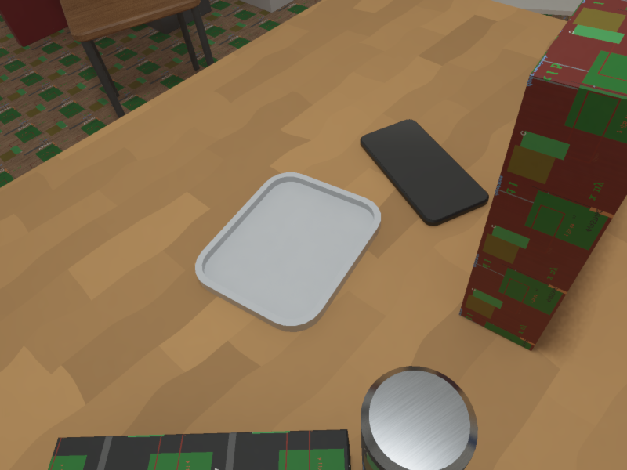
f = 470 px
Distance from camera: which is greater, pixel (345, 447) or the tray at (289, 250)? The tray at (289, 250).
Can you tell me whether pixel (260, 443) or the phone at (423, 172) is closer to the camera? Pixel (260, 443).
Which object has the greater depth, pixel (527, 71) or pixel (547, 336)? Pixel (527, 71).
